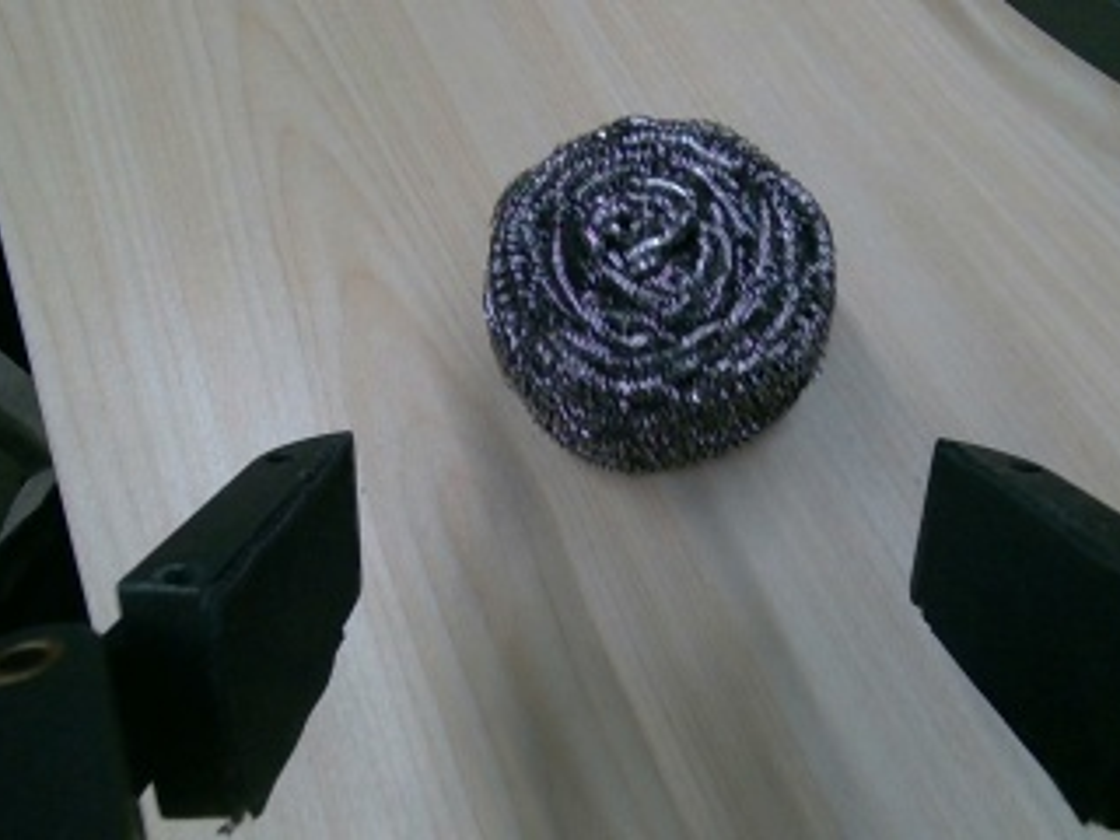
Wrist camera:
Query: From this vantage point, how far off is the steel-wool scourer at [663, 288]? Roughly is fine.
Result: Roughly 0.11m from the viewpoint.
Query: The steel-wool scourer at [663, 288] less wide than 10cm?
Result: yes
